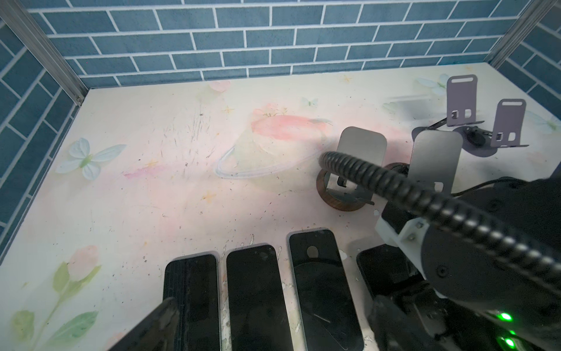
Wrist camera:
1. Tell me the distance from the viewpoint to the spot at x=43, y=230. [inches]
About 12.2 inches.
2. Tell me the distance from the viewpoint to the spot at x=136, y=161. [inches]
About 15.0 inches.
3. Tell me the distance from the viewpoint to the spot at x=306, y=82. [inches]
About 20.4 inches.
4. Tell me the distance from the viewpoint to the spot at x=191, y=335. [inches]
About 9.4 inches.
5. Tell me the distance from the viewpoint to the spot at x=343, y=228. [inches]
About 12.6 inches.
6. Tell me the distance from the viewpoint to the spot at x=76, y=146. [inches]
About 15.6 inches.
